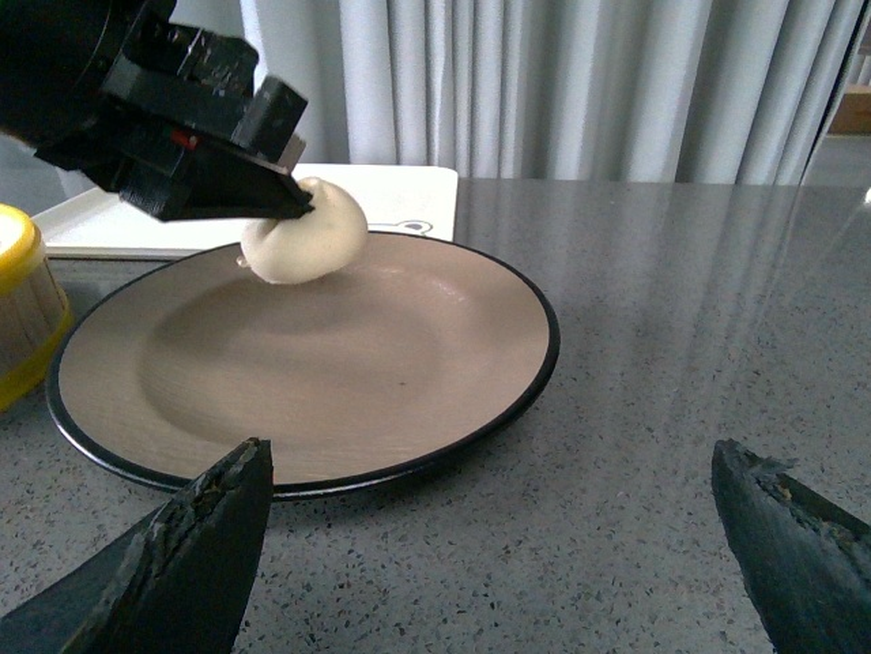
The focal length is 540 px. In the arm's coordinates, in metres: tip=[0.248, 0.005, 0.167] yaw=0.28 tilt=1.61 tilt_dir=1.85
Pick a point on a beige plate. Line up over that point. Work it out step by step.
Beige plate: at (373, 367)
Spot straight below the gripper: below the image
Offset right in the image ≈ -0.041 m
Offset up in the image ≈ 0.154 m
Image right, in the arm's axes = (cos(yaw), sin(yaw)) = (cos(0.28), sin(0.28)) = (0.961, 0.276)
Image up, in the arm's axes = (-sin(yaw), cos(yaw)) = (-0.276, 0.961)
Move = offset right * image right + offset up * image up = -0.041 * (0.961, 0.276) + 0.154 * (-0.276, 0.961) = (-0.082, 0.137) m
Target = tip + move = (0.248, 0.005) + (-0.082, 0.137) = (0.166, 0.142) m
Distance to move = sqrt((-0.082)^2 + 0.137^2) = 0.160 m
Lined up to begin with (within 0.02 m)? 0.160 >= 0.02, so no
